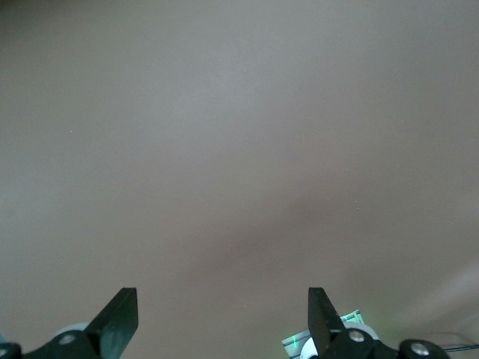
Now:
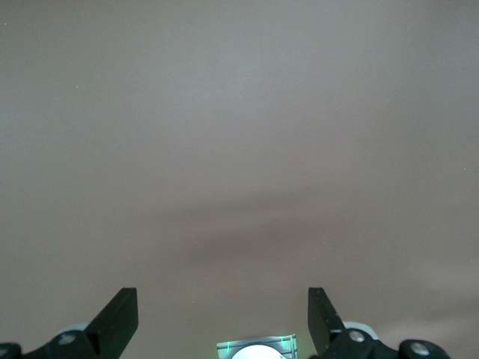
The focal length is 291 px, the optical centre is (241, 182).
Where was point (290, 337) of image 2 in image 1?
[354, 314]
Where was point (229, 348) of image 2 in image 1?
[295, 342]
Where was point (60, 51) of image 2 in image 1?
[46, 102]
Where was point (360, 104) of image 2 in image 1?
[349, 55]
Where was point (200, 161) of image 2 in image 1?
[208, 164]
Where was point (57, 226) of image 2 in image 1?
[94, 269]
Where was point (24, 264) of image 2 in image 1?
[75, 314]
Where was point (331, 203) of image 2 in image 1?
[353, 165]
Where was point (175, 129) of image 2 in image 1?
[175, 140]
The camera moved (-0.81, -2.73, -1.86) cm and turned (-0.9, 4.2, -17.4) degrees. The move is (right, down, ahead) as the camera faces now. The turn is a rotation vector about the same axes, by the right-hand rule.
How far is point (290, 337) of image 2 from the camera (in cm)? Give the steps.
In image 1: (354, 314)
Lens distortion: small
Without the rotation = (354, 314) rotated by (0.9, -4.2, 17.4) degrees = (287, 330)
Disparity in y = 330 − 337 = -7 px, too small to triangulate
Depth ≈ 70.9 cm
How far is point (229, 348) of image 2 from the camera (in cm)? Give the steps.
In image 1: (295, 342)
Lens distortion: small
Without the rotation = (295, 342) rotated by (0.9, -4.2, 17.4) degrees = (224, 341)
Disparity in y = 341 − 348 = -7 px, too small to triangulate
Depth ≈ 71.3 cm
